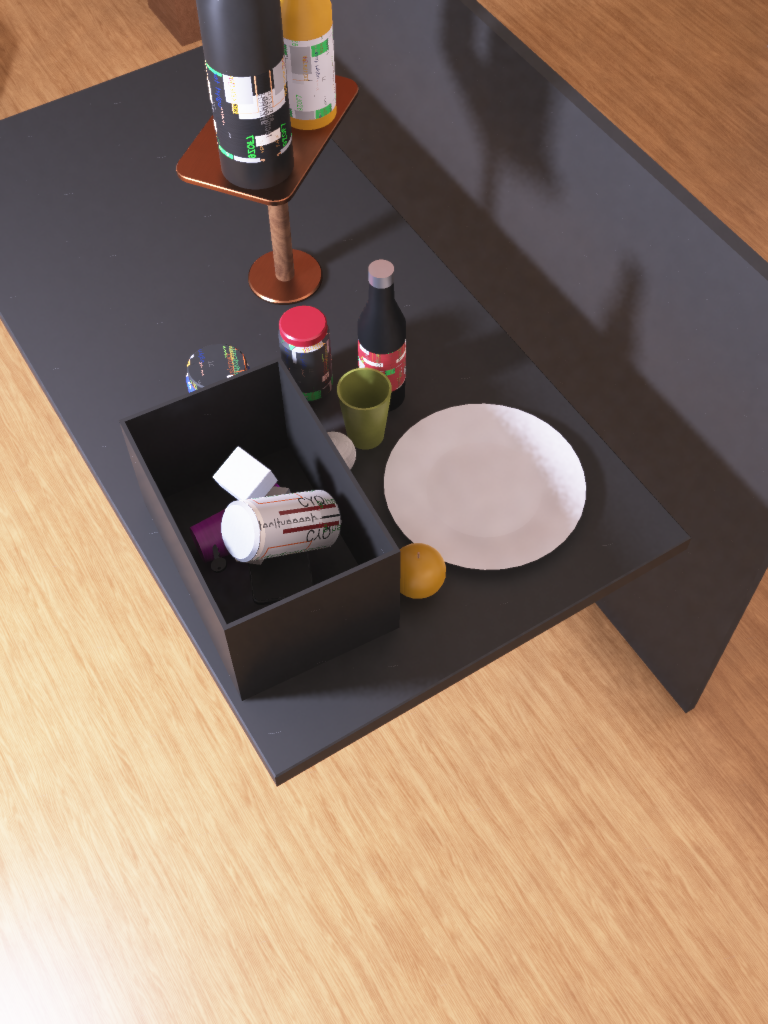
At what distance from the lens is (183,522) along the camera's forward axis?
1456 millimetres

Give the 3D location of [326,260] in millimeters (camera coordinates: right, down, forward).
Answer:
(-83, -362, 1705)

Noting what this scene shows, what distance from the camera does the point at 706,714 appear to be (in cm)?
208.9

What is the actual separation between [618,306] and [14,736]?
1.258 meters

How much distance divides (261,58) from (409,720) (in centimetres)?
119.7

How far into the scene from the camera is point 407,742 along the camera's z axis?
2063 mm

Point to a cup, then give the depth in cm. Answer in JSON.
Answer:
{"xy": [364, 394], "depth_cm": 150.4}

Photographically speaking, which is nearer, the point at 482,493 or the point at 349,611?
the point at 349,611

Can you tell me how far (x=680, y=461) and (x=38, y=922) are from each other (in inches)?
48.80

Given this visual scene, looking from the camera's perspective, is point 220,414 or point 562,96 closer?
point 220,414

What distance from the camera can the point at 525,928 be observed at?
6.199 feet

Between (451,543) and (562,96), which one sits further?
(562,96)

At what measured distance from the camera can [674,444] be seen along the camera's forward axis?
171.8 cm

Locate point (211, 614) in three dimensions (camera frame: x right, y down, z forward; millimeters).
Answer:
(-181, 108, 1242)

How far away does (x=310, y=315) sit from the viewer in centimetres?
148.0

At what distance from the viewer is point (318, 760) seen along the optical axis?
4.303 ft

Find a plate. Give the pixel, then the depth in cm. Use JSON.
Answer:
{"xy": [485, 486], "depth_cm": 148.2}

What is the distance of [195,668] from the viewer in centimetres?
214.3

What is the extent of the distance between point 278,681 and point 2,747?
936mm
